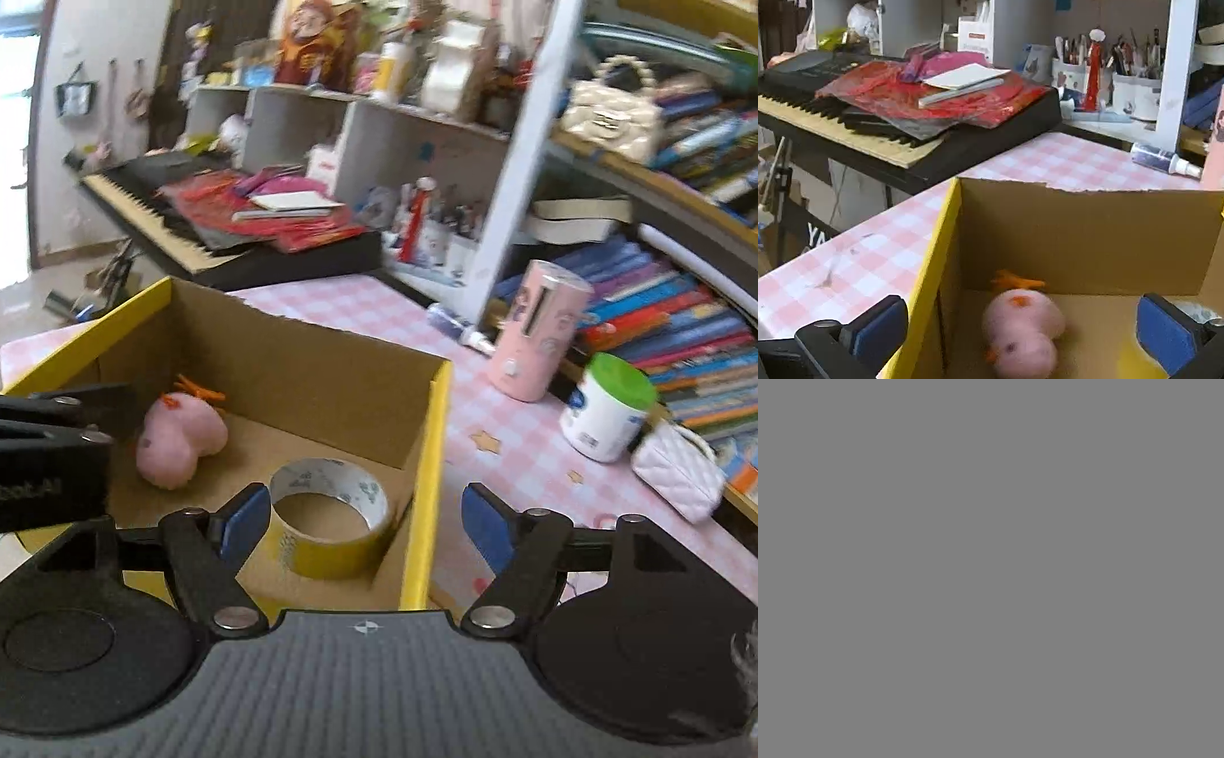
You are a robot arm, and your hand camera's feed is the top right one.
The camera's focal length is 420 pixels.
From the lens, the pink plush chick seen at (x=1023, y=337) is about 27.7 cm away.
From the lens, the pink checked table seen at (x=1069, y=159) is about 64.9 cm away.
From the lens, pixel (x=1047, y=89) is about 74.0 cm away.
